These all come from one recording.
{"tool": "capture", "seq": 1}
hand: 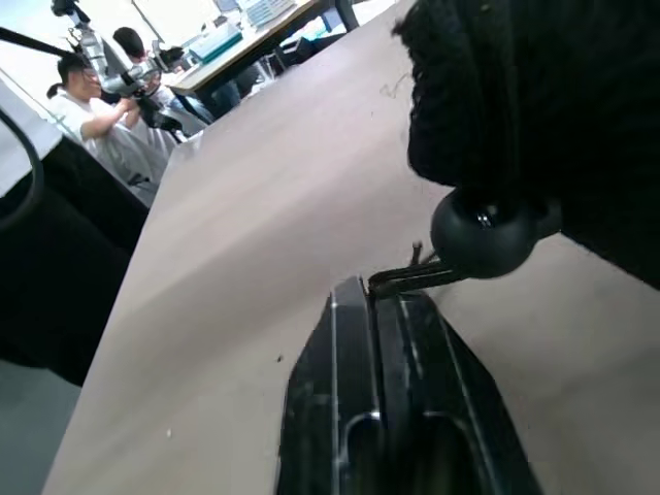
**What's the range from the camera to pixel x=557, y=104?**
6.0 cm

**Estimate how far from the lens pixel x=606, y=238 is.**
6.8 cm

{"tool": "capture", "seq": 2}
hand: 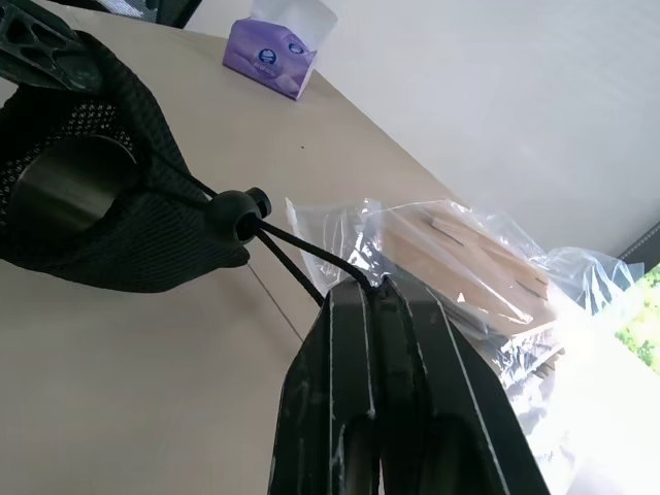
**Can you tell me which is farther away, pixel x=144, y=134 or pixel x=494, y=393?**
Pixel x=144, y=134

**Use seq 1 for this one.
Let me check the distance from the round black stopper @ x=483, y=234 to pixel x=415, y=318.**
1.9 cm

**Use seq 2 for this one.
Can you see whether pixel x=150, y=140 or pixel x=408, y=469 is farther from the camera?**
Pixel x=150, y=140

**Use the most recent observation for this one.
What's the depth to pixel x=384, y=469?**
6.1 cm

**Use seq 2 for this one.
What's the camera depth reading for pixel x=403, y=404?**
6.1 cm

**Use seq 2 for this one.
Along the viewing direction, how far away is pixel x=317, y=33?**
63.2 cm

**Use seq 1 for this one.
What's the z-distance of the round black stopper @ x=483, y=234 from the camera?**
6.9 cm

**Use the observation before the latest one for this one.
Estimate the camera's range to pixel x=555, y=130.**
6.2 cm

